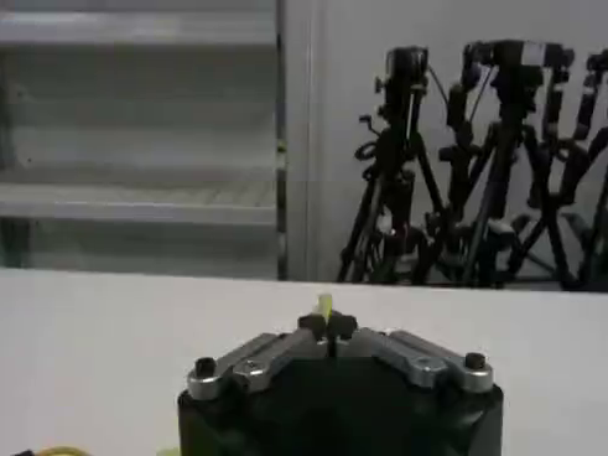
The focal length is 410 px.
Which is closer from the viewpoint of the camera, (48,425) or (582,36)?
(48,425)

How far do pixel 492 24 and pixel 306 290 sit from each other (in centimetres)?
122.9

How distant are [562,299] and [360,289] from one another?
199 mm

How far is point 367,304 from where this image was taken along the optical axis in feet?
1.275

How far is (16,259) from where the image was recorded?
1.362 m

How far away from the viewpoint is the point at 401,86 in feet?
2.757

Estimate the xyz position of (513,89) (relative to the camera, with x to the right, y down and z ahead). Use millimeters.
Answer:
(471, -310, 908)

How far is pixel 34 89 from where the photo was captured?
1.224 metres

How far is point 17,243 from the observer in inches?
52.96

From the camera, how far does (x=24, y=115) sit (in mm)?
1249

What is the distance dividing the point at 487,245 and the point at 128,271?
1.104 m

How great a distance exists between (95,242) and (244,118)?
2.039 ft

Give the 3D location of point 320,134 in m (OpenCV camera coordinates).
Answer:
(0.053, -0.301, 1.335)

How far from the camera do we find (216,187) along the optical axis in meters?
1.045

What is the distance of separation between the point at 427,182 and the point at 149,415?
890 mm

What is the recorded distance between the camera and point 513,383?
28.4 centimetres

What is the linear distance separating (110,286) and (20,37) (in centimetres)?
69.4

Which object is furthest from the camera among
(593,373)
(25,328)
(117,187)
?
(117,187)

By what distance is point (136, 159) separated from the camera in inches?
49.59

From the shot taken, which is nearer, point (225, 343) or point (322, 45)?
point (225, 343)

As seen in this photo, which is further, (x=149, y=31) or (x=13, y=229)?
(x=13, y=229)

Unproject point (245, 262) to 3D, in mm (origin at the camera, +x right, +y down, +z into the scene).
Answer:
(-183, 109, 1308)

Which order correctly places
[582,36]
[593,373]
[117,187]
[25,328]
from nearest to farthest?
[593,373], [25,328], [117,187], [582,36]
